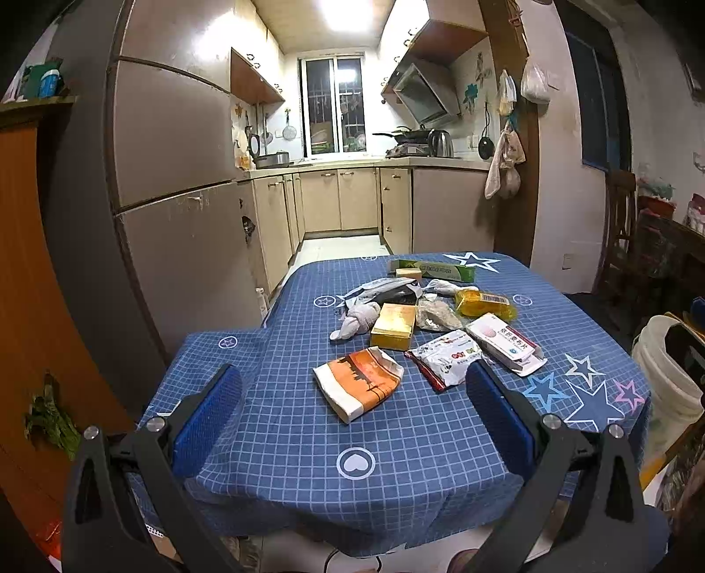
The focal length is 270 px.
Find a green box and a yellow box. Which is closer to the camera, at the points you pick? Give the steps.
Green box: pixel (434, 269), depth ≈ 54.6 cm
Yellow box: pixel (394, 326), depth ≈ 37.2 cm
Depths: 37.2 < 54.6
Closer: yellow box
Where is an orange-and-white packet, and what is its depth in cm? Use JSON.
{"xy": [358, 388], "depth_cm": 27.9}
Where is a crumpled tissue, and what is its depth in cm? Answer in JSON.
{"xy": [357, 321], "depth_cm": 37.8}
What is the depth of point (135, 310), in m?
0.458
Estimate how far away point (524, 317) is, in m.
0.406
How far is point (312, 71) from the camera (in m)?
2.530
